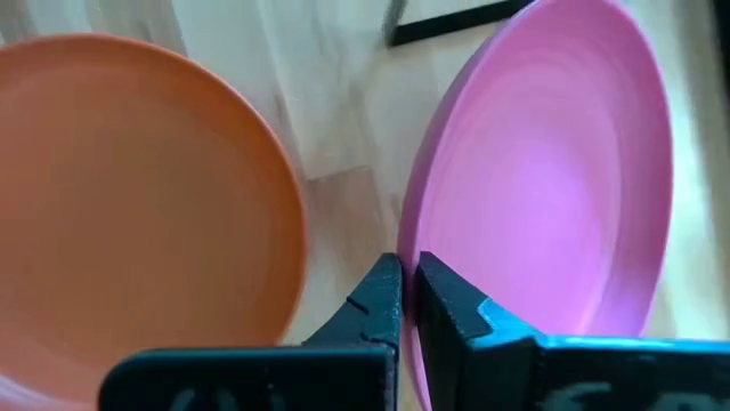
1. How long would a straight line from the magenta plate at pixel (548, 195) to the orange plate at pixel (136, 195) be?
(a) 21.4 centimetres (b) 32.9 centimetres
a
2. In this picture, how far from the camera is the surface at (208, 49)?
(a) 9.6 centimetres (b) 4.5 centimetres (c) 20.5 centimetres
c
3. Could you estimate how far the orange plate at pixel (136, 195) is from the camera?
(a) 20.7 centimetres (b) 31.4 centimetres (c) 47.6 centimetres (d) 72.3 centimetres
a
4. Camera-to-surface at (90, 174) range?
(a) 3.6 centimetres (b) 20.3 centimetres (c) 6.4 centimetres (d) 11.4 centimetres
b
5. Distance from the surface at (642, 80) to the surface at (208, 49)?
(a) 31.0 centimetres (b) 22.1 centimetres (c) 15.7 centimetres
b
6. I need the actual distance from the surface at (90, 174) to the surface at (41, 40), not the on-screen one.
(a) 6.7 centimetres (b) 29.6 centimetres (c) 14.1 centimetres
a
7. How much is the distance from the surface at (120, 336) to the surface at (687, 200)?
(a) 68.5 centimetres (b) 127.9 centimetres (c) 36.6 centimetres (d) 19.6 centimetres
c
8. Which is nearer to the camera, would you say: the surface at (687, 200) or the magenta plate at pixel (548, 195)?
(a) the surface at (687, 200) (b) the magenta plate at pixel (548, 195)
b
